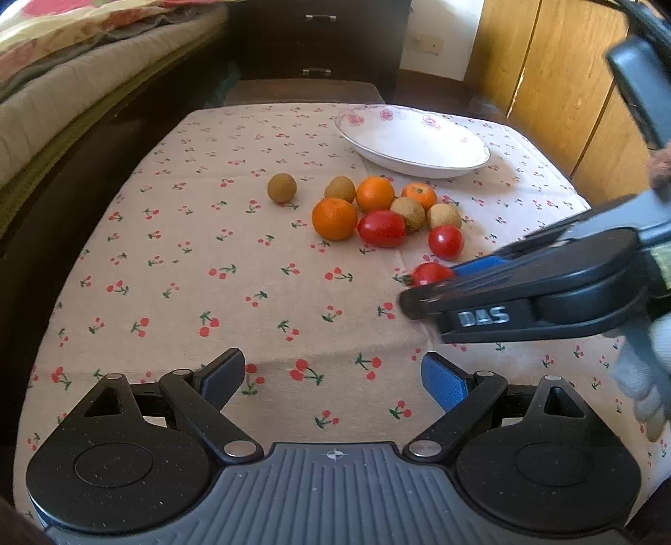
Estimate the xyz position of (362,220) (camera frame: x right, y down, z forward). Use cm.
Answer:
(2.1, -4.9, 23.7)

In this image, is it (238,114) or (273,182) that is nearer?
(273,182)

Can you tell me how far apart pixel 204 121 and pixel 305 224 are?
0.956 ft

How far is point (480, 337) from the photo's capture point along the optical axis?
4.66 inches

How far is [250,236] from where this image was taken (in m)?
0.238

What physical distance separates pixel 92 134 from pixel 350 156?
0.992 ft

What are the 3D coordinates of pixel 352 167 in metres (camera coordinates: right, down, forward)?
(0.018, -0.125, 0.321)

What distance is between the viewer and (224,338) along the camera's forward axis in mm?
181

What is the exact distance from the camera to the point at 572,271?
2.89 inches

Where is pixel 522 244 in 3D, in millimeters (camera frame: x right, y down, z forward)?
(112, -24, 164)

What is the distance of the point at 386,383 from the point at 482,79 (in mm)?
1472

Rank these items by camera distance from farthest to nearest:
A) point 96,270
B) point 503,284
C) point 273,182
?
point 273,182
point 96,270
point 503,284

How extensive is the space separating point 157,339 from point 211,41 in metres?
0.796

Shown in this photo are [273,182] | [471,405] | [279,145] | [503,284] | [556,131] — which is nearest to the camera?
[471,405]

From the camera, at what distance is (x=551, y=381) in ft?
0.272

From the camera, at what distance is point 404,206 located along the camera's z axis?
245 millimetres

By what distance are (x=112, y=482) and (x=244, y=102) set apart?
1.782 feet

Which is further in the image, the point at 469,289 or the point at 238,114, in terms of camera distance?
the point at 238,114

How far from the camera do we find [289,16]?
70.9 centimetres

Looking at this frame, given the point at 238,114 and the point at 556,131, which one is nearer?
the point at 238,114

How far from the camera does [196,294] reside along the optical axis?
19.8 centimetres

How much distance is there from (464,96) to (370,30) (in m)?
0.722

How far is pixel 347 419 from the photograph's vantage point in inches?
6.25
